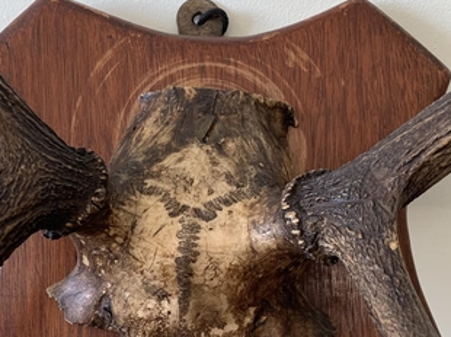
(1) Tell me the distance between the camera and the metal hanging hook. (in cm) A rough figure will do.
Solution: Roughly 62 cm
